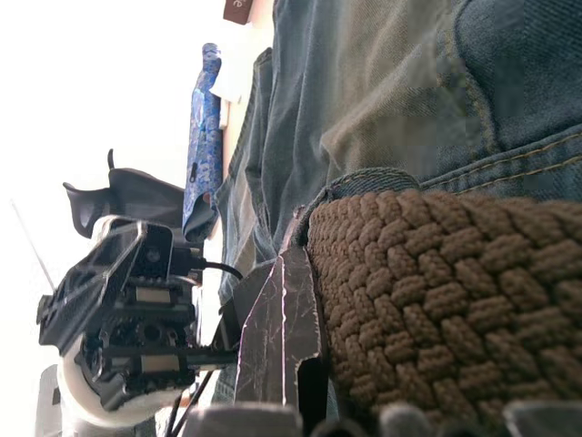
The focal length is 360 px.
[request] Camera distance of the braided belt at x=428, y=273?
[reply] 6.5 centimetres
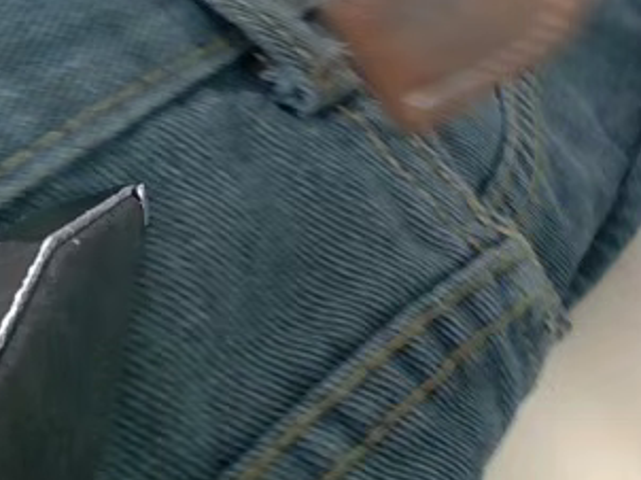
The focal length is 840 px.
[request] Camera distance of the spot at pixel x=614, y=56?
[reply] 24.7 centimetres
